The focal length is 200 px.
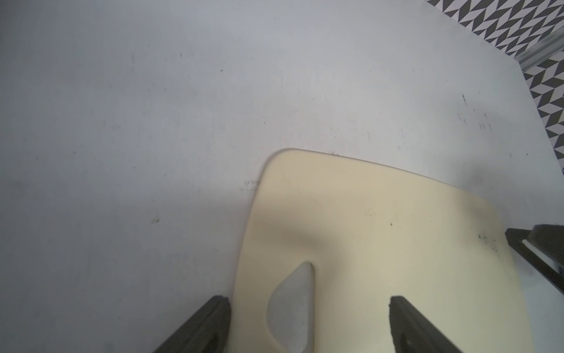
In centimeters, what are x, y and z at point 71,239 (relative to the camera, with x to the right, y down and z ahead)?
(-9.1, 2.4, 8.3)

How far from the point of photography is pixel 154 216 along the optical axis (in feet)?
0.317

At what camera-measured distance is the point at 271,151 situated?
134 millimetres

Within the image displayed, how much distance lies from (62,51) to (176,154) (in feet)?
0.232

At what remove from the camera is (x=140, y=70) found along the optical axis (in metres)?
0.111

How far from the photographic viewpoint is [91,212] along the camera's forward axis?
0.088 meters

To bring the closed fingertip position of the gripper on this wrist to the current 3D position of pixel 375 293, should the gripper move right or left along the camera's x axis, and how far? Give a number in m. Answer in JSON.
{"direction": "right", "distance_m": 0.059}

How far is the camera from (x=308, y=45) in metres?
0.181

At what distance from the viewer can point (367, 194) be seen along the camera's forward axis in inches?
5.99

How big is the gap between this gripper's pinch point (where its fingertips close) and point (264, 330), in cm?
2.7

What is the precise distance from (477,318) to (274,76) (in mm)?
251

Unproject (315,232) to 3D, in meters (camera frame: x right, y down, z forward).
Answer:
(0.018, 0.032, 0.126)

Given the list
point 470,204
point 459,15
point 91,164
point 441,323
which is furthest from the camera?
point 459,15

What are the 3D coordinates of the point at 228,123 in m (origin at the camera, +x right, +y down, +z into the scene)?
(-0.038, -0.033, 0.126)

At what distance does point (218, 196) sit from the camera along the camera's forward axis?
0.368 ft

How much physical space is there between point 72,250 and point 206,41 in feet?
0.431

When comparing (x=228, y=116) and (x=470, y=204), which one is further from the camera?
(x=470, y=204)

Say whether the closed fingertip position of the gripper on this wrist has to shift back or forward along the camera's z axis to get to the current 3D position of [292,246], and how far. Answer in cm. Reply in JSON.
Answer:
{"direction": "forward", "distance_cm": 2.3}

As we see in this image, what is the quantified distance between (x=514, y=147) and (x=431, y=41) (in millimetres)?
220

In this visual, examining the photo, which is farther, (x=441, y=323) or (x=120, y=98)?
(x=441, y=323)

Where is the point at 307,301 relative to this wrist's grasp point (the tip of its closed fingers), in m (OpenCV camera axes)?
(0.012, 0.017, 0.021)

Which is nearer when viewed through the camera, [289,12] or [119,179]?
[119,179]

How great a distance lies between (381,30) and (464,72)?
19.8cm

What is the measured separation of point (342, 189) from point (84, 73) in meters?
0.160

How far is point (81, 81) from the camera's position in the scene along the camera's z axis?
98 mm

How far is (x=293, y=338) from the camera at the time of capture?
0.352 feet

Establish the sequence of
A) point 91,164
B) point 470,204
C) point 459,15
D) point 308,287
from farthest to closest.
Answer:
point 459,15, point 470,204, point 308,287, point 91,164
